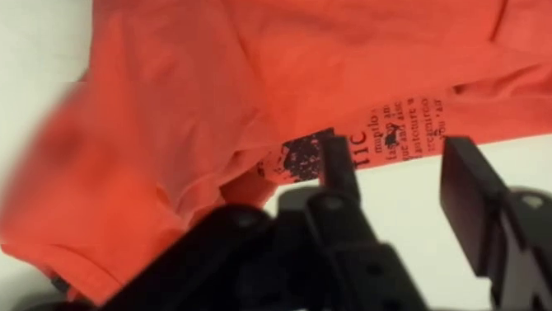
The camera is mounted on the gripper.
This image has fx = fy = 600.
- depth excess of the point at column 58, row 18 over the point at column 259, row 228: 229 millimetres.
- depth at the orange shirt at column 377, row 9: 342 millimetres.
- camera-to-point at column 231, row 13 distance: 342 millimetres.
